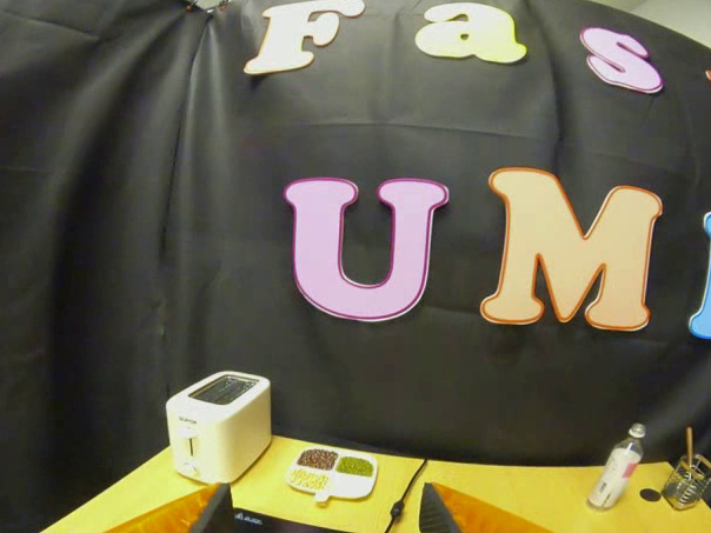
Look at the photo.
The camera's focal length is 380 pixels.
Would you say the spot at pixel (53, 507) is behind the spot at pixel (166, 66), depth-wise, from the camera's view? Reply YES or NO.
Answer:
NO
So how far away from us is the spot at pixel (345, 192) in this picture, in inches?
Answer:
27.5
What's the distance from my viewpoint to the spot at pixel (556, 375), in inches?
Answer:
23.9
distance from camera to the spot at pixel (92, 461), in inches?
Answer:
21.1
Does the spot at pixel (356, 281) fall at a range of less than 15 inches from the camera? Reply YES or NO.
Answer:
NO
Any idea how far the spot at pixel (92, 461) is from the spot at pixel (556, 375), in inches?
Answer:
37.7
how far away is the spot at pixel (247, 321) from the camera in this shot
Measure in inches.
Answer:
29.8
